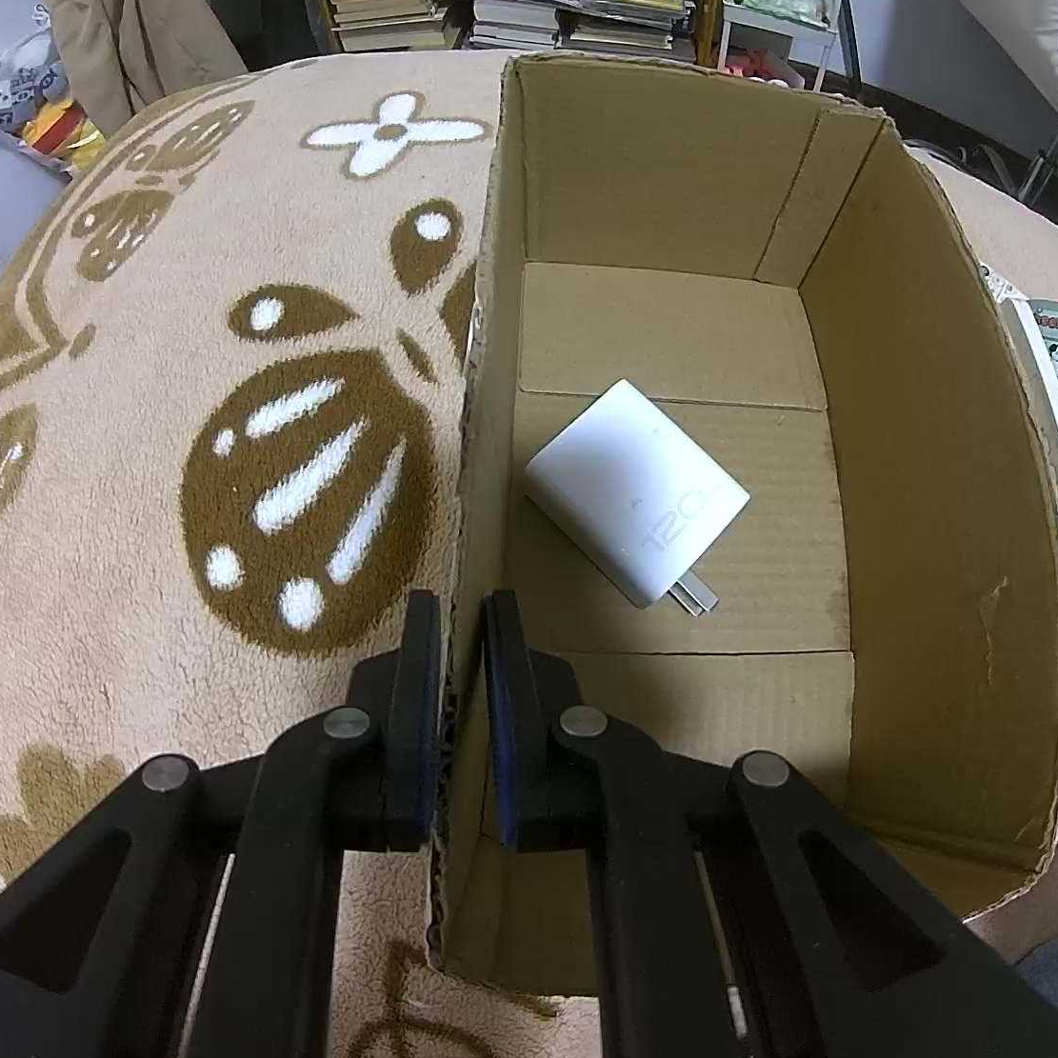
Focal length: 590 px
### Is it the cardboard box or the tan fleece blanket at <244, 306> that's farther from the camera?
the tan fleece blanket

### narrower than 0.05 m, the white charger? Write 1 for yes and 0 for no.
0

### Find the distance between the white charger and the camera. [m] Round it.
0.18 m

